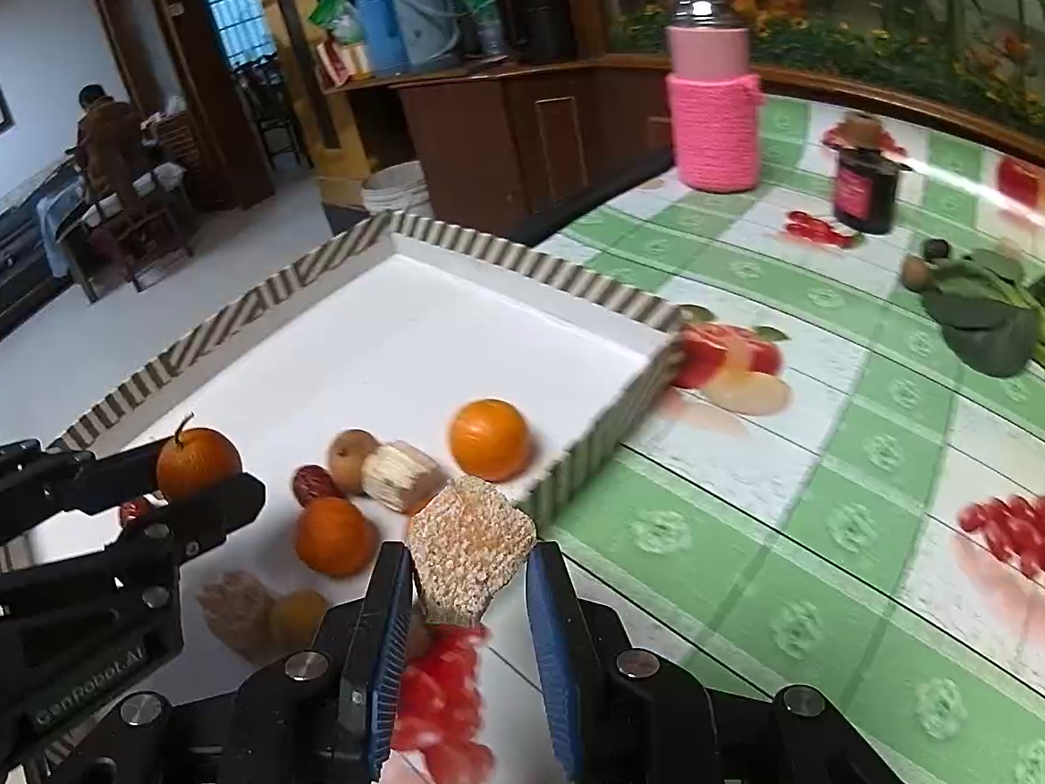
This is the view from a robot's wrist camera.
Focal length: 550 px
Operator: If I drag the beige crumbly chunk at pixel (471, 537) straight away from the pink bottle at pixel (714, 94), which way does it move in the image, left or right?
Robot: left
Operator: Lowering the maximum range of a depth filter until one of the beige crumbly chunk or the pink bottle at pixel (714, 94) is dropped, which goes first?
Robot: the pink bottle
Operator: Reading the scene right to left like a line of text, which comes first, the pink bottle at pixel (714, 94) or the beige crumbly chunk?
Robot: the pink bottle
Operator: Rotate this image 180 degrees: would the beige crumbly chunk then appear higher than the pink bottle at pixel (714, 94)?
Robot: yes
Operator: Suppose we store range-from-camera for the beige crumbly chunk and the pink bottle at pixel (714, 94). Which gets the minimum of the two ranges, the pink bottle at pixel (714, 94) or the beige crumbly chunk?
Robot: the beige crumbly chunk
